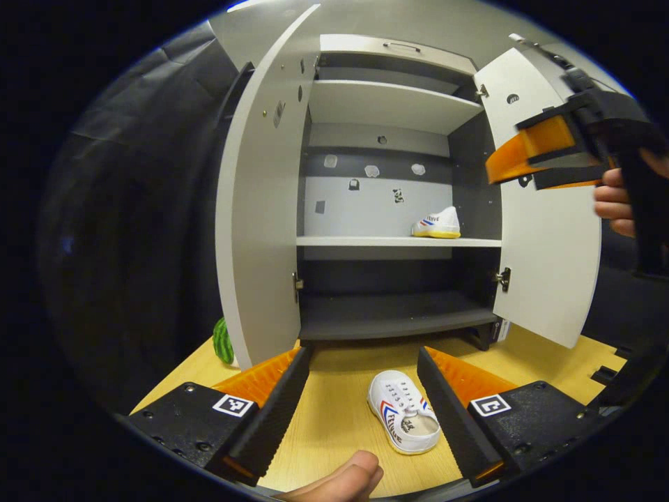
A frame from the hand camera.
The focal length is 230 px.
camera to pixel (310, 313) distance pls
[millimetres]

492 millimetres

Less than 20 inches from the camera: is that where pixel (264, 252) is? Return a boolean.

true

